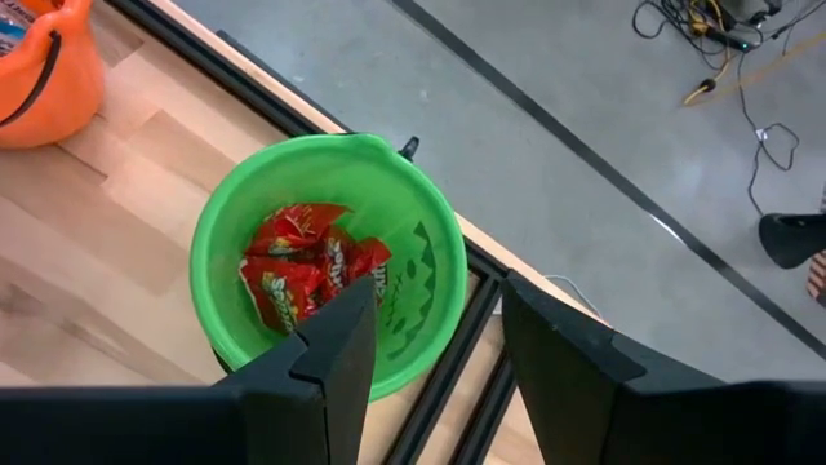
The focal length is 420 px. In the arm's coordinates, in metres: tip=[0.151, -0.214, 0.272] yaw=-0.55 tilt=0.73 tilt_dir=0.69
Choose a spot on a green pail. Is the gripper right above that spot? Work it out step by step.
Green pail: pixel (426, 277)
Going straight down, the gripper lands at: (330, 350)
Error right in the image ≈ 0.058 m
Error up in the image ≈ 0.051 m
Image right, in the arm's axes = (cos(yaw), sin(yaw)) = (cos(-0.55), sin(-0.55)) = (0.853, -0.523)
Image up, in the arm's axes = (-sin(yaw), cos(yaw)) = (0.523, 0.853)
Move = error right · image right + error up · image up = 0.058 · (0.853, -0.523) + 0.051 · (0.523, 0.853) = (0.076, 0.013) m
Goal = tip + move = (0.151, -0.214) + (0.076, 0.013) = (0.227, -0.201) m
Length of the move = √(0.076² + 0.013²) = 0.077 m
Lined up (within 0.02 m)? 0.077 ≥ 0.02, so no
